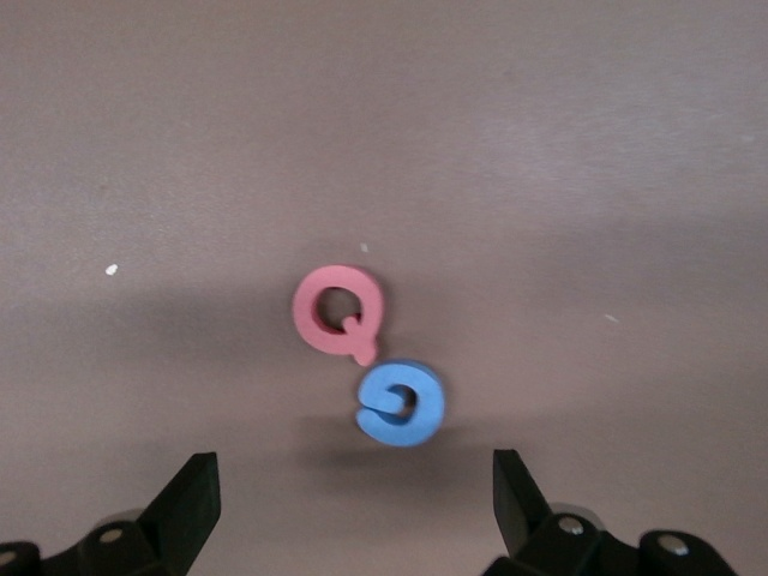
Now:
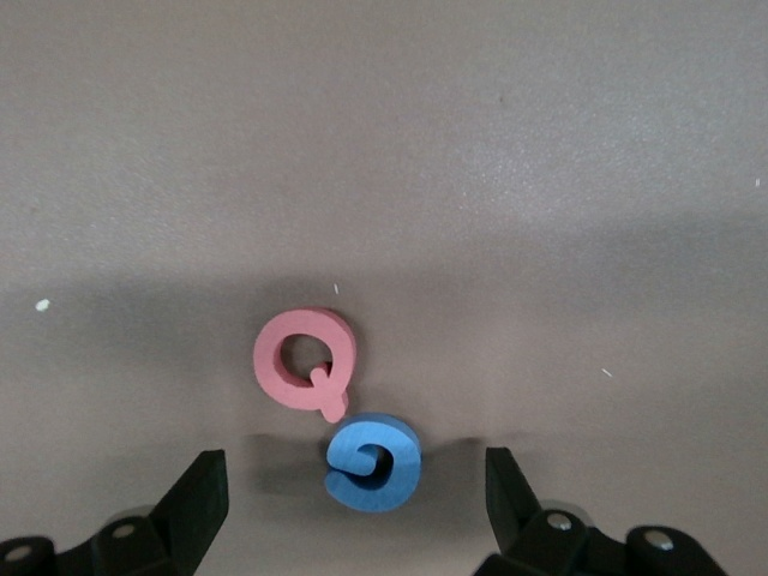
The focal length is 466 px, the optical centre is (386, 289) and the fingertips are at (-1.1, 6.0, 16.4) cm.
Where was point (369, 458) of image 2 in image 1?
[397, 398]
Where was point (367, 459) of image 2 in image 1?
[396, 398]
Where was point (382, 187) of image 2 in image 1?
[403, 156]
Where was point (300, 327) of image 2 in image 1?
[334, 280]
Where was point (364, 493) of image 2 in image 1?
[392, 429]
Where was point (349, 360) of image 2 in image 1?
[378, 309]
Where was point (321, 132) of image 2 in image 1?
[347, 109]
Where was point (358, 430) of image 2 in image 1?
[386, 372]
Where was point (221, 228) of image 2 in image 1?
[262, 197]
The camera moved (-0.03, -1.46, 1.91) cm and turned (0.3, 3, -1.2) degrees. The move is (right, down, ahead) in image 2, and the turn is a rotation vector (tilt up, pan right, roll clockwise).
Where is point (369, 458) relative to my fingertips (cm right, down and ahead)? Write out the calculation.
In image 1: (397, 398)
Lens distortion: small
Without the rotation = (397, 398) rotated by (-0.3, -3, 1.2) degrees = (370, 401)
Parallax in y = 401 - 458 = -57 px
Pixels from centre = 401 - 289 = 112 px
Depth = (focal length * move down - pixels from centre * move ahead) / parallax = (466 * (-1.46) - 112 * 1.91) / (-57) = (-680.36 - 213.92) / (-57) = -894.28 / (-57) = 15.7 cm
Right of the camera = (x - centre x) * depth / focal length = (369 - 386) * 15.7 / 466 = -0.6 cm
Down from the camera = (y - centre y) * depth / focal length = (458 - 289) * 15.7 / 466 = 5.7 cm
Offset = (right, down, depth) - fingertips = (-0.6, 5.7, 15.7) - (-1.1, 6.0, 16.4) = (0.5, -0.3, -0.7) cm
Between the fingers? yes
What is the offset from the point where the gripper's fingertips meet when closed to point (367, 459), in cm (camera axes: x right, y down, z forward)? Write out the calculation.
In image 1: (396, 398)
Lens distortion: small
Without the rotation = (396, 398) rotated by (-0.3, -3, 1.2) degrees = (369, 401)
Parallax in y = 401 - 459 = -58 px
Pixels from centre = 401 - 289 = 112 px
Depth = (focal length * move down - pixels from centre * move ahead) / parallax = (466 * (-1.46) - 112 * 1.91) / (-58) = (-680.36 - 213.92) / (-58) = -894.28 / (-58) = 15.4 cm
Right of the camera = (x - centre x) * depth / focal length = (367 - 386) * 15.4 / 466 = -0.6 cm
Down from the camera = (y - centre y) * depth / focal length = (459 - 289) * 15.4 / 466 = 5.6 cm
Offset = (right, down, depth) - fingertips = (-0.6, 5.6, 15.4) - (-1.1, 6.0, 16.4) = (0.5, -0.4, -1.0) cm
Between the fingers? yes
